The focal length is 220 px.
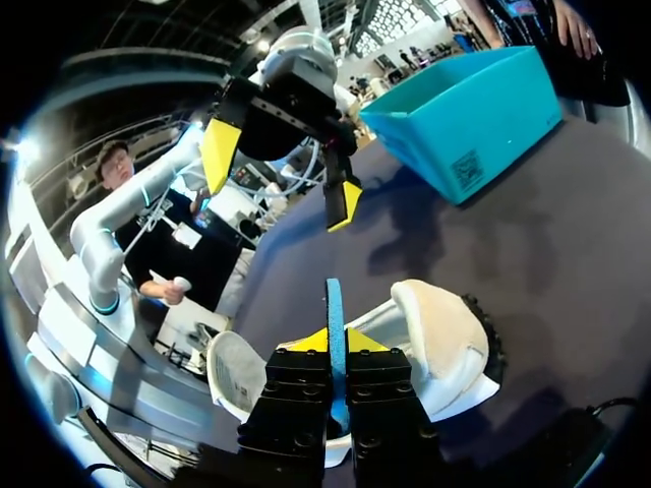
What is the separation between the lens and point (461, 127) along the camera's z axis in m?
0.190

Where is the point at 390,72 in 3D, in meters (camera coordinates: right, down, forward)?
(1.581, -5.586, 4.895)

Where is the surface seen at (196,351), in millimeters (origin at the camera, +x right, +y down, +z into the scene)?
(-1522, 1079, 1719)

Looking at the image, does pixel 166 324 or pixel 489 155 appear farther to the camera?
pixel 166 324

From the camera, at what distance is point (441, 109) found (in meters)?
0.178

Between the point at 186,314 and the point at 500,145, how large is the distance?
123.54 inches

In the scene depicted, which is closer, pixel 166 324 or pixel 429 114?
pixel 429 114

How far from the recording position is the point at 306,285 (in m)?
0.406

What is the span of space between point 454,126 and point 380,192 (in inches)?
9.71

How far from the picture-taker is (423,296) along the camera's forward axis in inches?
3.67

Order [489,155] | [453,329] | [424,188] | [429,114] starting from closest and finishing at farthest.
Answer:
1. [453,329]
2. [429,114]
3. [489,155]
4. [424,188]

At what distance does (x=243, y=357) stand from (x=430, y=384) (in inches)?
4.36

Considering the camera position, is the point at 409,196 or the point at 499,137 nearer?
the point at 499,137

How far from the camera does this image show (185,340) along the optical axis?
1.979 meters

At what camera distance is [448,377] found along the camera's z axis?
0.253ft

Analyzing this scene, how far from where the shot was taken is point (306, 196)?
0.837 meters

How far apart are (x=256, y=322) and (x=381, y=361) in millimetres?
457

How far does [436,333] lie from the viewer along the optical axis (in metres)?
0.083

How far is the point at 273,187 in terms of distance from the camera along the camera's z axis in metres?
4.235

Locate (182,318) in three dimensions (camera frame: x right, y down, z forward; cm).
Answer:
(-202.4, 88.6, 210.9)

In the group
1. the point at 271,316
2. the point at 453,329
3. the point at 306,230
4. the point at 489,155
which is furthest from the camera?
the point at 306,230

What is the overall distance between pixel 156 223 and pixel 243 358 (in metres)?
0.960

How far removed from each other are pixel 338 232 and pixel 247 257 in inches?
30.07
